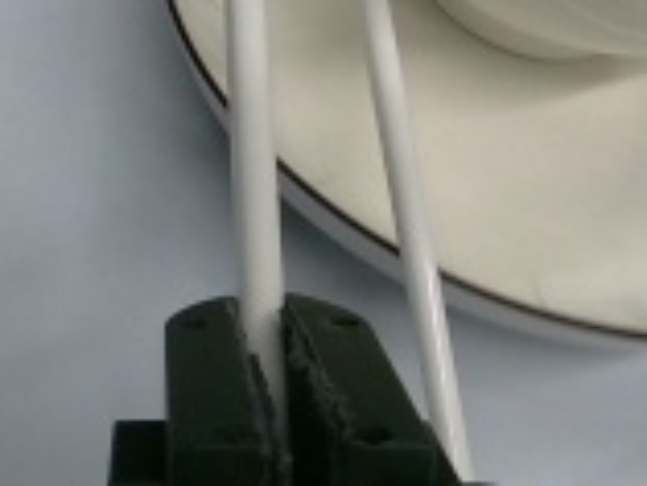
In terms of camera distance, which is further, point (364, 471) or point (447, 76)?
point (447, 76)

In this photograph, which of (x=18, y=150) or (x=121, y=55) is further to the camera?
(x=121, y=55)

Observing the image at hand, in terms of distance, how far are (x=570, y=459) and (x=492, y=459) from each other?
1.7 centimetres

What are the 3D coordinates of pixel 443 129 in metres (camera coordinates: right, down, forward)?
(0.026, -0.025, 0.212)

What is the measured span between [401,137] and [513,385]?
0.191ft

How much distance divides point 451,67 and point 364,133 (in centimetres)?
3.3

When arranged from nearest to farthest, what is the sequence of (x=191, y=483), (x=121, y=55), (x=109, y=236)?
(x=191, y=483) → (x=109, y=236) → (x=121, y=55)

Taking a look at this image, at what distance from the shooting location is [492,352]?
19.2 cm

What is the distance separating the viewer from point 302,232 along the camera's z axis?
0.636 ft

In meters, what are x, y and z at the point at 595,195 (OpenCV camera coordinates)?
(0.060, -0.010, 0.214)

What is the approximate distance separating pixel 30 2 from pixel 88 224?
6.4 centimetres

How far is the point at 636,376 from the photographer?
199 millimetres

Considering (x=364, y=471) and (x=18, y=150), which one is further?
(x=18, y=150)

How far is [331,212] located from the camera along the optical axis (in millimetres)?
162

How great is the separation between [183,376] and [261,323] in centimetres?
1.8

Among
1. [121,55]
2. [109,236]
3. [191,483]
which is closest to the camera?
[191,483]

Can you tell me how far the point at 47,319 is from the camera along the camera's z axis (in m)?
0.17

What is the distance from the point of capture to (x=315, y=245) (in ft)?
0.64

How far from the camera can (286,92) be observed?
0.20 m

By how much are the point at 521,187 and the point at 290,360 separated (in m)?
0.13

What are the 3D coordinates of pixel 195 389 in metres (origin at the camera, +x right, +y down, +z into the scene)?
(-0.012, 0.014, 0.083)

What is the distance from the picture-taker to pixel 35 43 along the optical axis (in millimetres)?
203

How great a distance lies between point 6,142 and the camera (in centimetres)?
18.7
